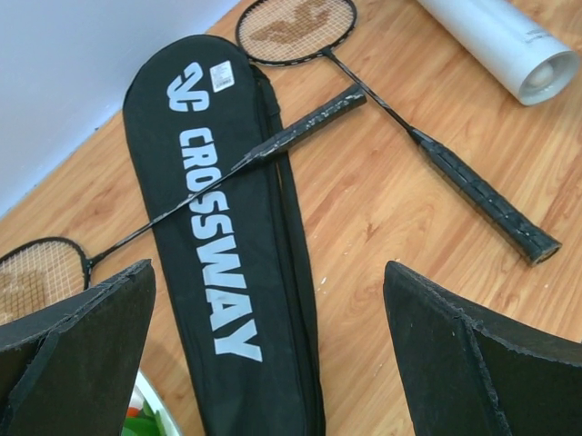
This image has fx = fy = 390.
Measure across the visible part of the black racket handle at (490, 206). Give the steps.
Physical size ≈ 17.3 cm
Edges: (420, 147), (549, 256)
Apparent size = √((549 - 420)² + (256 - 147)²) = 169 px
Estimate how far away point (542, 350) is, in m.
0.07
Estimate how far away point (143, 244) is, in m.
0.50
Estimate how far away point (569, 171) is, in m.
0.40
